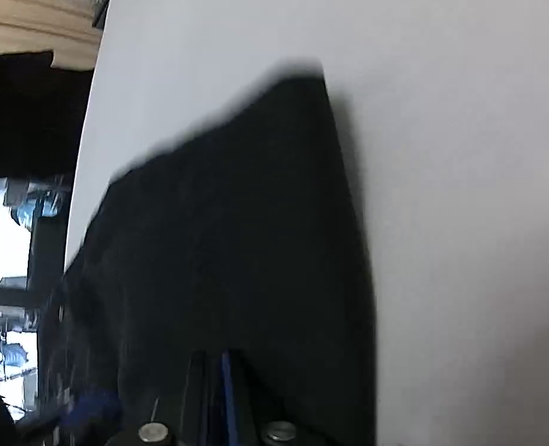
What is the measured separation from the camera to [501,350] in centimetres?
7.3

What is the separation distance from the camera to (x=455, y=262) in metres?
0.089

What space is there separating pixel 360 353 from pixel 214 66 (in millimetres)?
192

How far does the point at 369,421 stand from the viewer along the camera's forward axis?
0.090 m

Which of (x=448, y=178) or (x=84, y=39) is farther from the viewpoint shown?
(x=84, y=39)

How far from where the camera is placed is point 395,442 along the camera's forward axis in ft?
0.280

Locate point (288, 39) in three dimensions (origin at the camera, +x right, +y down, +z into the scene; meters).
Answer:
(0.010, -0.088, 0.161)

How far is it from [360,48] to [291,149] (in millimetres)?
54

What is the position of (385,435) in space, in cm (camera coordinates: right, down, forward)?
(3.5, 5.9, 8.8)

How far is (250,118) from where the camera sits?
12.9cm

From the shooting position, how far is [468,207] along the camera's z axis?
0.290 feet

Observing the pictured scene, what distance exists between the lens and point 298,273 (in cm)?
10.7

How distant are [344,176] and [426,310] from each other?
0.046 metres

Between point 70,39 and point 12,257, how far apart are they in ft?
5.244

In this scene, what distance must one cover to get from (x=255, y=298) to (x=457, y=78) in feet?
0.314

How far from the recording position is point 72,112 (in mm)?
1131

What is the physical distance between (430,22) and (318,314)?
0.338ft

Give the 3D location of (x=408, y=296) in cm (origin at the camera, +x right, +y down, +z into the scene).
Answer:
(3.9, 1.9, 9.7)

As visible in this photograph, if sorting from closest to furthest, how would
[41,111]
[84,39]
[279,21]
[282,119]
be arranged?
[282,119]
[279,21]
[41,111]
[84,39]

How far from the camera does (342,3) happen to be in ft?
0.445

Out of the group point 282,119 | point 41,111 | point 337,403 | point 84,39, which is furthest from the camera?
point 84,39

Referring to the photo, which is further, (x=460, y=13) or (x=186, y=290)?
(x=186, y=290)
